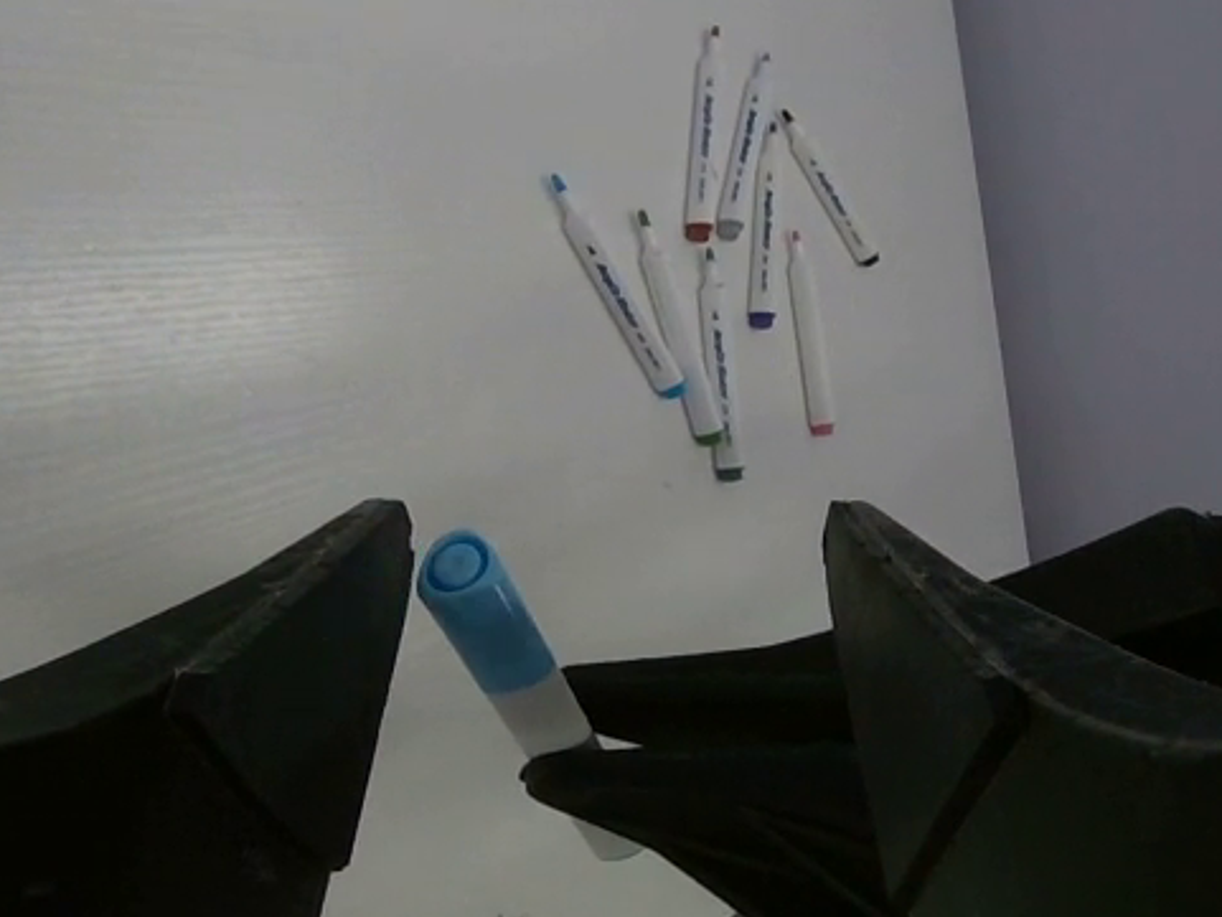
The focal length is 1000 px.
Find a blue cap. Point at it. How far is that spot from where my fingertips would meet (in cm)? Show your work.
Where the fingertips would meet: pixel (615, 516), depth ~ 14.9 cm
Blue cap: pixel (471, 595), depth ~ 13.9 cm
Forward = object depth - fingertip depth = 13.9 - 14.9 = -1.0 cm
Right of the fingertips ~ -2.0 cm
Down from the fingertips ~ 1.0 cm
Distance = sqrt(forward**2 + right**2 + down**2) = sqrt((-1.0)**2 + (-2.0)**2 + 1.0**2) = 2.4 cm
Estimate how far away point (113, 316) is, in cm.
27.4
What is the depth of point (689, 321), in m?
0.466
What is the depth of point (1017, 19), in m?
0.738
